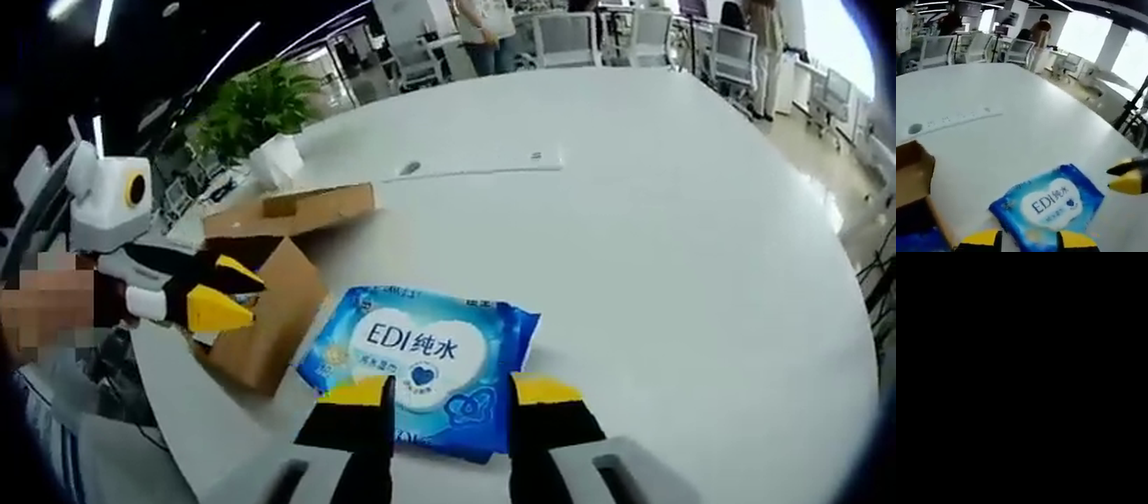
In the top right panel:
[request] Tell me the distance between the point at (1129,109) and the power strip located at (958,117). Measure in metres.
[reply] A straight line from the point at (1129,109) to the power strip located at (958,117) would be 0.871 metres long.
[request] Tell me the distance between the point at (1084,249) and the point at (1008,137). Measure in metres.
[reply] A straight line from the point at (1084,249) to the point at (1008,137) would be 0.319 metres long.
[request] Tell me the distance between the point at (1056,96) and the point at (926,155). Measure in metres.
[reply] A straight line from the point at (1056,96) to the point at (926,155) would be 0.615 metres long.
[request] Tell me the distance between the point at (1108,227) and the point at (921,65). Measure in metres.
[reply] A straight line from the point at (1108,227) to the point at (921,65) would be 2.171 metres long.
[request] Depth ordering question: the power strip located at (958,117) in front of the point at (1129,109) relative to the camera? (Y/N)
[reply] Y.
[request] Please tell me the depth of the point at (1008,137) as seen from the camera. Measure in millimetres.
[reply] The z-distance from the camera to the point at (1008,137) is 370 millimetres.
